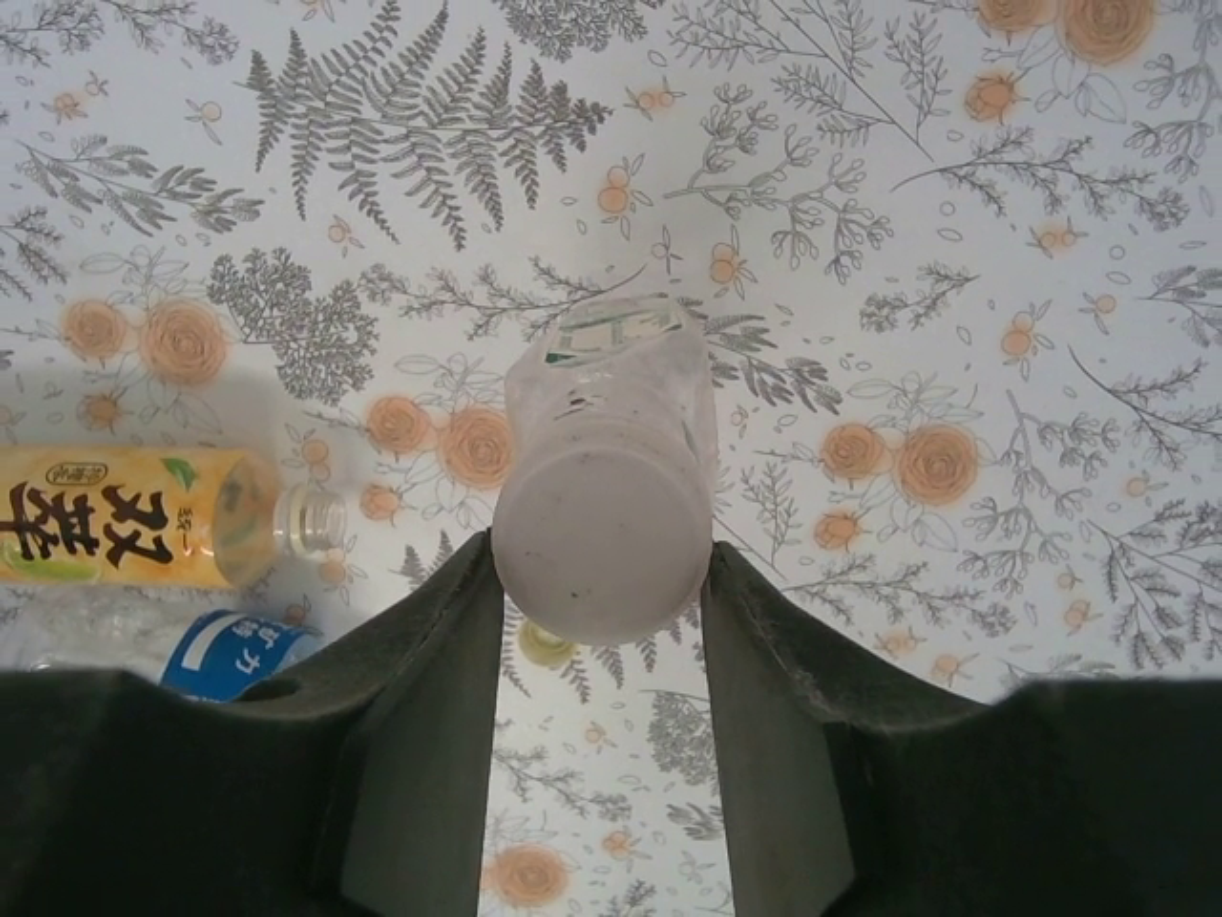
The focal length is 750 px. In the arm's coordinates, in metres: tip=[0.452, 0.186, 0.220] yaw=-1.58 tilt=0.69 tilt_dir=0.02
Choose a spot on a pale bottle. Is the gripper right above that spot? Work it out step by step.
Pale bottle: pixel (602, 478)
Where the gripper would land: (606, 552)
Offset right in the image ~ 0.000 m
Offset up in the image ~ 0.016 m
Image right, in the arm's axes = (cos(yaw), sin(yaw)) = (cos(-1.58), sin(-1.58)) = (-0.009, -1.000)
Image up, in the arm's axes = (-sin(yaw), cos(yaw)) = (1.000, -0.009)
Move = offset right * image right + offset up * image up = 0.000 * (-0.009, -1.000) + 0.016 * (1.000, -0.009) = (0.016, 0.000) m
Goal = tip + move = (0.452, 0.186) + (0.016, 0.000) = (0.468, 0.186) m
Distance to move = sqrt(0.016**2 + 0.000**2) = 0.016 m
Lined up (within 0.02 m)? 0.016 < 0.02, so yes
